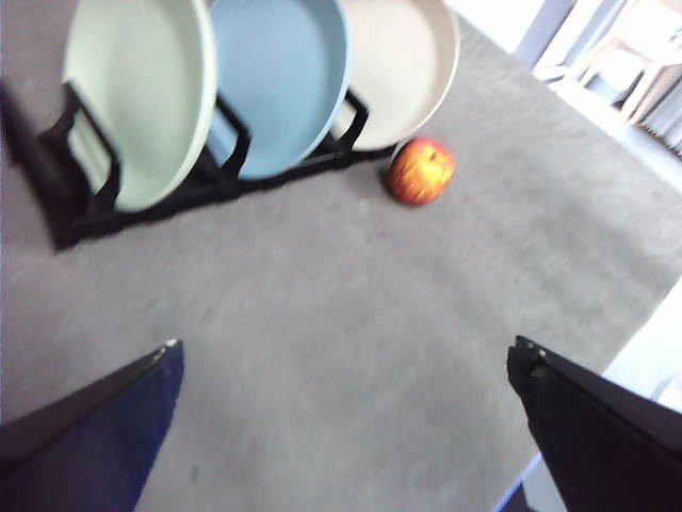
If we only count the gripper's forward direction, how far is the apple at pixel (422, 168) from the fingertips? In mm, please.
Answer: Around 418 millimetres to go.
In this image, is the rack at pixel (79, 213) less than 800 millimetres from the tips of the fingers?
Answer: Yes
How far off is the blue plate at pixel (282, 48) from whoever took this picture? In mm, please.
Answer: I'd say 473 millimetres.
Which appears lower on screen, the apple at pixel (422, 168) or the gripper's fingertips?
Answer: The gripper's fingertips are lower in the photo.
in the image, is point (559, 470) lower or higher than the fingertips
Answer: Point (559, 470) is lower in the image.
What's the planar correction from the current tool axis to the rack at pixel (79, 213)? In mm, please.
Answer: It's 218 millimetres left and 33 millimetres down in the gripper's frame.
